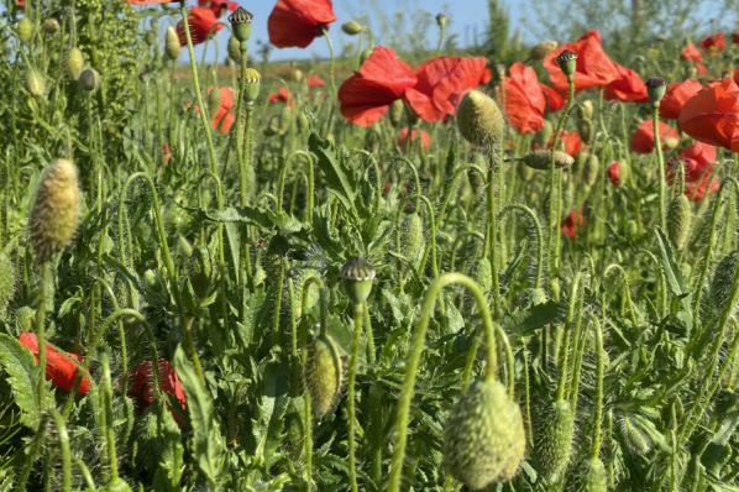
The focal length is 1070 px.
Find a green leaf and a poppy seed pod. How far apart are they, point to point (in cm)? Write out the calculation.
Green leaf: pixel (19, 375), depth ≈ 28.7 cm
Poppy seed pod: pixel (480, 434), depth ≈ 21.4 cm
Gap in the image plane ≈ 10.6 cm
Depth gap = 28.7 - 21.4 = 7.3 cm
Straight-line distance = √(gap in the image plane² + depth gap²) = √(10.6² + 7.3²) = 12.9 cm
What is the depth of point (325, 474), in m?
0.300
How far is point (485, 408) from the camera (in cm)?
21.4
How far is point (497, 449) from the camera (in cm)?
21.4
